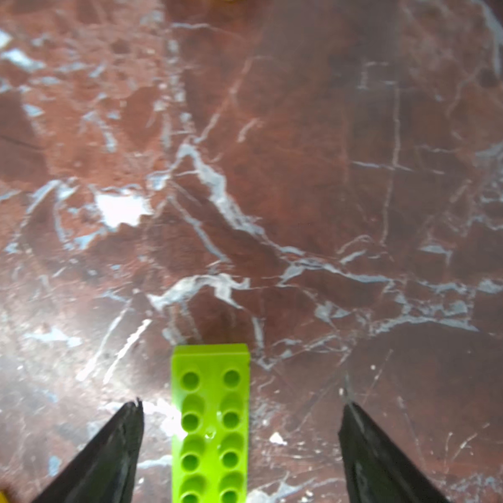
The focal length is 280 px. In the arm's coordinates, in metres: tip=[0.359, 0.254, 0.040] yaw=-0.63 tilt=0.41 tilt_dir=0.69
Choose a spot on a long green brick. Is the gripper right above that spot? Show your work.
Long green brick: pixel (211, 436)
Going straight down, the gripper lands at: (236, 384)
Gap right in the picture: about -0.010 m
Gap up in the picture: about -0.021 m
Picture right, in the arm's axes = (cos(yaw), sin(yaw)) = (cos(-0.63), sin(-0.63)) = (0.808, -0.589)
Picture up, in the arm's axes = (-sin(yaw), cos(yaw)) = (0.589, 0.808)
Move = gap right * picture right + gap up * picture up = -0.010 * (0.808, -0.589) + (-0.021) * (0.589, 0.808) = (-0.020, -0.011) m
New position = tip + move = (0.359, 0.254) + (-0.020, -0.011) = (0.339, 0.243) m
Distance to move = sqrt((-0.020)^2 + (-0.011)^2) = 0.023 m
Lined up (within 0.02 m)? 0.023 >= 0.02, so no
